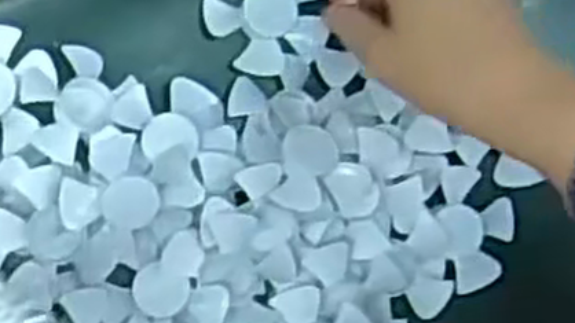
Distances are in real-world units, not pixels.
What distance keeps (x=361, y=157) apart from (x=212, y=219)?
94 mm

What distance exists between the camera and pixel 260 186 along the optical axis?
1.962ft

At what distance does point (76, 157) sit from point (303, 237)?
0.14 m

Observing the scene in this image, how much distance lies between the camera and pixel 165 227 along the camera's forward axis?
602 mm

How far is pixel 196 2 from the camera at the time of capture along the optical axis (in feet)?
2.04

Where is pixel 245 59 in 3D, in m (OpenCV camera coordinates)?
(-0.025, -0.060, 0.626)

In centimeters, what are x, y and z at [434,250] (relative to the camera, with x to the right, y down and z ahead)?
(8.5, 5.2, 63.9)

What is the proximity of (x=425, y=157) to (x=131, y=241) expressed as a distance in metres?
0.18

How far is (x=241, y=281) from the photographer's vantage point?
0.60m

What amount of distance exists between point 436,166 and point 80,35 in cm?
22.3

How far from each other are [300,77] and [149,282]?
0.15 metres

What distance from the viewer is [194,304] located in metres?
0.60

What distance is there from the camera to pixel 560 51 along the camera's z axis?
67.7 centimetres

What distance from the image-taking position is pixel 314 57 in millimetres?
633

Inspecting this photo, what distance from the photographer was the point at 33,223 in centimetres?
58.3

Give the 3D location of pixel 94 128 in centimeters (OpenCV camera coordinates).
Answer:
(-10.8, -1.8, 59.3)

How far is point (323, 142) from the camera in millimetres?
613

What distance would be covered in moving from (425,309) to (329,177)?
3.84 inches
